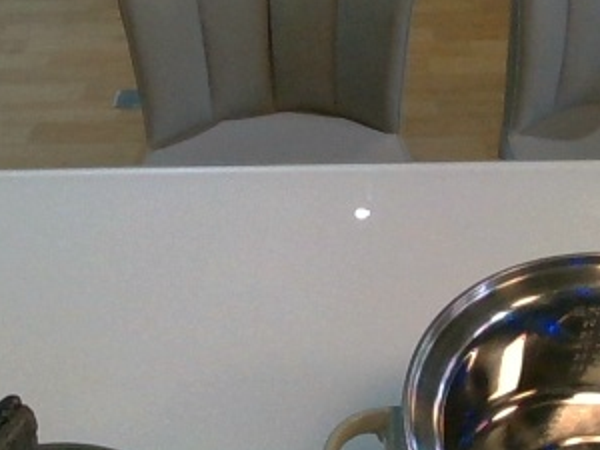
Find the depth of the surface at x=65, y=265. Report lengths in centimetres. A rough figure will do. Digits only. 68
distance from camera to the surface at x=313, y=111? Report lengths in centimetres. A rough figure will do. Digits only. 149
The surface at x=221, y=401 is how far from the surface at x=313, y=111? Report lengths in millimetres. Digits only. 999
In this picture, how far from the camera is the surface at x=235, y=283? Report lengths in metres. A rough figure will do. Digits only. 0.65
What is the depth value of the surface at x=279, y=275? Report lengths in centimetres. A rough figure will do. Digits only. 66
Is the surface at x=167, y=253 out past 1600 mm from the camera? No.
